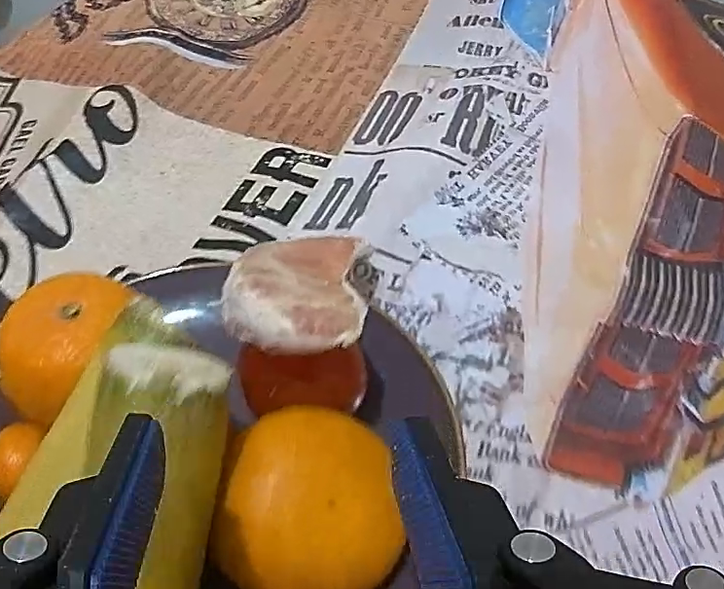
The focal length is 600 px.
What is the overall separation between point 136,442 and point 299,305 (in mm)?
92

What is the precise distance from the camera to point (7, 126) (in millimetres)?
375

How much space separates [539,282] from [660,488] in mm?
110

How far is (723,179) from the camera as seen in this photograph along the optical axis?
310 mm

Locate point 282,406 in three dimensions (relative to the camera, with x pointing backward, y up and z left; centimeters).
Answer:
(-19.3, -3.6, 2.5)

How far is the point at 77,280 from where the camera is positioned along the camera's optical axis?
0.214 meters

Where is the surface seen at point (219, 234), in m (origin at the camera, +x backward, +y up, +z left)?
(-0.312, 0.032, 0.075)

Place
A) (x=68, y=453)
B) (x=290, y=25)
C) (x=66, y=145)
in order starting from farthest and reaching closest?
1. (x=290, y=25)
2. (x=66, y=145)
3. (x=68, y=453)

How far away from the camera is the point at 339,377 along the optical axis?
0.201 metres

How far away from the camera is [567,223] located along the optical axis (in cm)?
29.8

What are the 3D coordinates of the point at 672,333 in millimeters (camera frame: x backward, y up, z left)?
(-251, -18, -144)

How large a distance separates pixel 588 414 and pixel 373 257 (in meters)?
0.124

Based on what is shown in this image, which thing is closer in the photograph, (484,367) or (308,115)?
(484,367)

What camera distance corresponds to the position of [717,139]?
12.85 inches

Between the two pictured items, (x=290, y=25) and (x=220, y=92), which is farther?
(x=290, y=25)

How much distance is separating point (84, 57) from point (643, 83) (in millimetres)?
403

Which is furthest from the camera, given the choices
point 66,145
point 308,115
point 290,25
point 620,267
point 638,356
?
point 290,25

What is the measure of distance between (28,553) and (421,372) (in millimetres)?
176

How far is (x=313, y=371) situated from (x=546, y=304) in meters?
0.123

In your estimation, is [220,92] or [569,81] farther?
[220,92]

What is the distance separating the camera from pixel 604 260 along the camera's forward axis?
0.282 metres

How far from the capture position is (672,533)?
0.195 meters

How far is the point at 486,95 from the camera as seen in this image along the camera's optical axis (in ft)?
1.157
